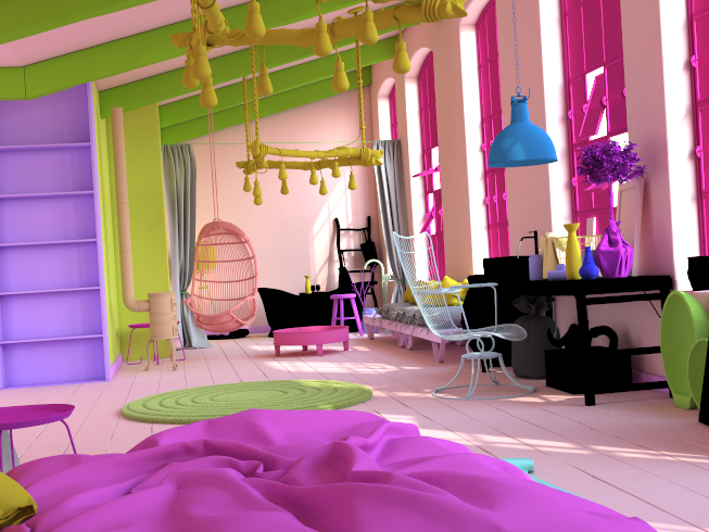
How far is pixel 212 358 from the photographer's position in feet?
36.8

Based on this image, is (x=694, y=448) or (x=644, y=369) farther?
(x=644, y=369)

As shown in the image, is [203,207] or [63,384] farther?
[203,207]

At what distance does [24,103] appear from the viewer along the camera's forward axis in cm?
950

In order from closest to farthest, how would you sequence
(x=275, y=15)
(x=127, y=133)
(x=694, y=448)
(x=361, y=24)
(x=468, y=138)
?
(x=694, y=448) < (x=361, y=24) < (x=275, y=15) < (x=468, y=138) < (x=127, y=133)

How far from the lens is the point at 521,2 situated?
8.83m

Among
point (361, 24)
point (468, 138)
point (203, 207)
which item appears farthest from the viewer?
point (203, 207)

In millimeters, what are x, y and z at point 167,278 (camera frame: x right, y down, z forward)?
(-2269, 152, 11663)

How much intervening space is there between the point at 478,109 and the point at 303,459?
836 cm

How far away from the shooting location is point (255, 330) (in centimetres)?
1510

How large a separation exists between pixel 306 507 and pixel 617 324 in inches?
204

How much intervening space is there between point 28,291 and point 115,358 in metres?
1.61

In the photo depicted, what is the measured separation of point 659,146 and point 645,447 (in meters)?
2.45

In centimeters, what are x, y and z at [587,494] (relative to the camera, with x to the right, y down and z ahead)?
(97, 95, 401)

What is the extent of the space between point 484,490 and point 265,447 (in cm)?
97

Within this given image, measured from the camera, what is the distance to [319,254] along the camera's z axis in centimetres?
1531

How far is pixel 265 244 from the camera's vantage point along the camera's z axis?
1515cm

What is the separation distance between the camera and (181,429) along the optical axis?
343cm

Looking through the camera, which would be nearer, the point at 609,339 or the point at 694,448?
the point at 694,448

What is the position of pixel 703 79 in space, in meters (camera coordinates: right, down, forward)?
(2.28, -1.22, 6.35)

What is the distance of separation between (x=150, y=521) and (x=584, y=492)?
7.02ft

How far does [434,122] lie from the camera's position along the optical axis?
12.7m

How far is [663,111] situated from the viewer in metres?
6.45
